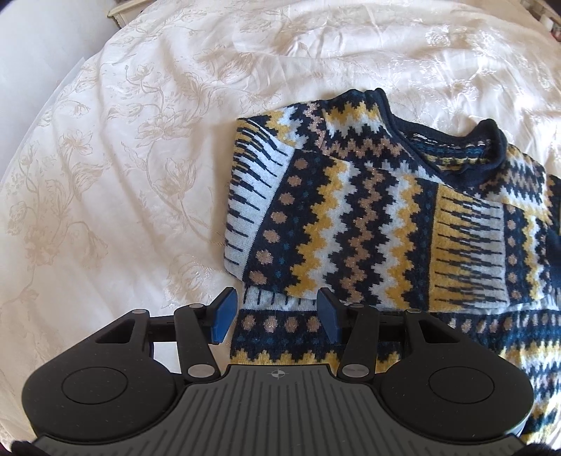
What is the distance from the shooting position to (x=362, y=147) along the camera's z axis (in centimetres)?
23.5

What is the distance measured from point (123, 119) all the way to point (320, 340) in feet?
1.17

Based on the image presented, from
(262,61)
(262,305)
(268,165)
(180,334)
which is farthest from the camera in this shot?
(262,61)

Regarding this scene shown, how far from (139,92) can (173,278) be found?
304mm

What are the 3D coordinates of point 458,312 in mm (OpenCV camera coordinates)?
(155, 67, 178)

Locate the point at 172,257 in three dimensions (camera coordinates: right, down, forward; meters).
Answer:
(-0.094, 0.021, 0.219)

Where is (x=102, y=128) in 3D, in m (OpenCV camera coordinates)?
(-0.243, -0.146, 0.281)

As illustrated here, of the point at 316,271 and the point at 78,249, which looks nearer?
the point at 316,271

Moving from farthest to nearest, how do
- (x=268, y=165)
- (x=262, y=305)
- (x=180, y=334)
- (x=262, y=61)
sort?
1. (x=262, y=61)
2. (x=268, y=165)
3. (x=262, y=305)
4. (x=180, y=334)

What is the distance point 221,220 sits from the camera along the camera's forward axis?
229 mm

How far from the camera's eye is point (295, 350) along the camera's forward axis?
0.19 m

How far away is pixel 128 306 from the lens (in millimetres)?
211

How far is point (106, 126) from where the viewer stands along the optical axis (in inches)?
11.02

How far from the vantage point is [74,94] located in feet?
1.05

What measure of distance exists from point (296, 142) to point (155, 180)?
15.0cm

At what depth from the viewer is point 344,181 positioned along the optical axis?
0.745ft

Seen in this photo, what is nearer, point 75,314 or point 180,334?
point 180,334

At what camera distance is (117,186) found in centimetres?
24.5

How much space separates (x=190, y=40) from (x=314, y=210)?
1.365 ft

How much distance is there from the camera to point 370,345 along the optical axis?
0.07 m

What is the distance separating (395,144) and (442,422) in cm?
23.8

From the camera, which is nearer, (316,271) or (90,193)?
(316,271)

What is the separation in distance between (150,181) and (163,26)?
42.2 centimetres
